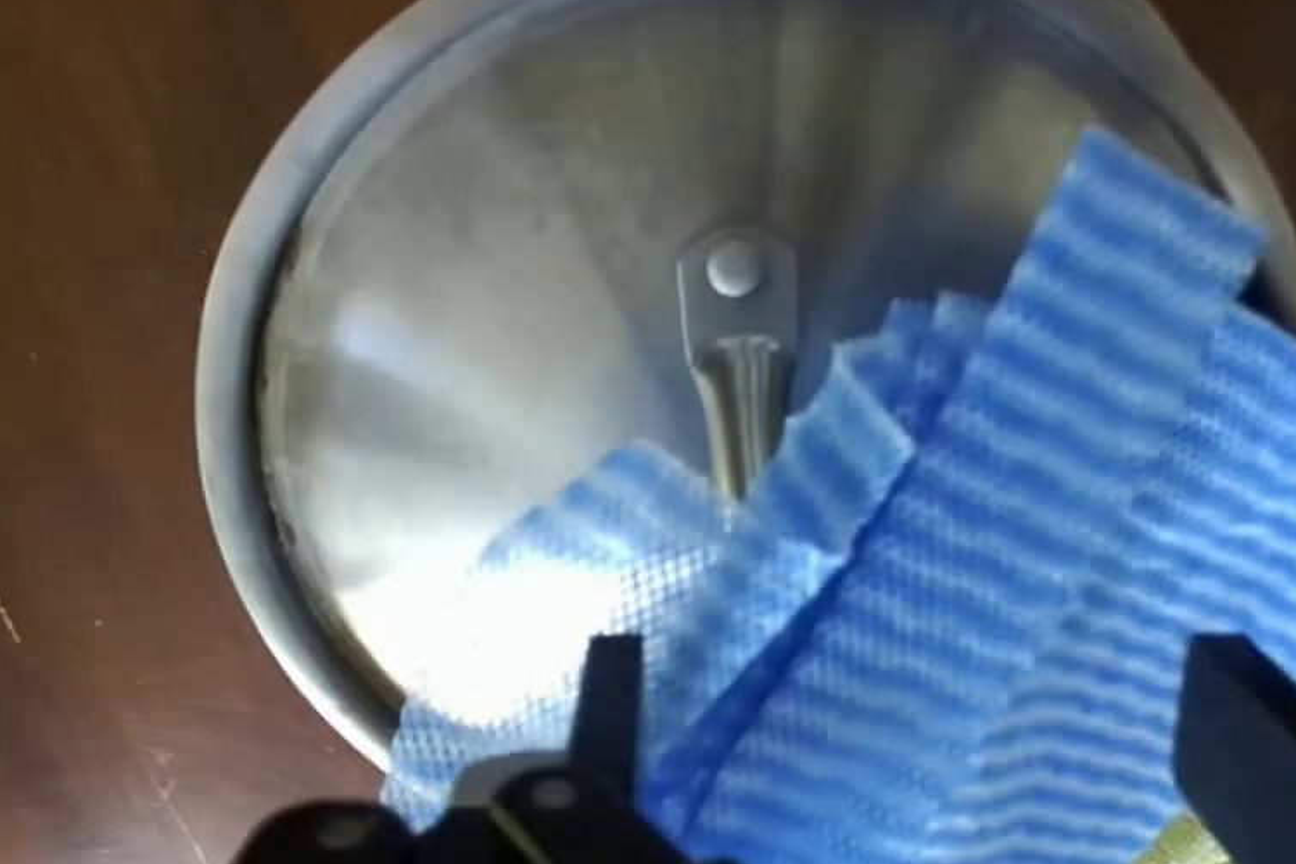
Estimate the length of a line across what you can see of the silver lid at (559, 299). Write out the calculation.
True span ≈ 17.0 cm
Edges: (202, 466), (1156, 22)
Span in pixels = √((1156 − 202)² + (466 − 22)²) = 1052 px
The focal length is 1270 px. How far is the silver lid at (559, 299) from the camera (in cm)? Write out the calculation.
Distance = focal length × true span ÷ span in pixels = 1270 × 17.0 ÷ 1052 = 20.5 cm
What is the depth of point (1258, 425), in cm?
19.3
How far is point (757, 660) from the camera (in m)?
0.172
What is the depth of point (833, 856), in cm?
17.7
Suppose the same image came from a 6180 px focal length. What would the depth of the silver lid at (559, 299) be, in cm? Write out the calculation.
Distance = focal length × true span ÷ span in pixels = 6180 × 17.0 ÷ 1052 = 99.9 cm
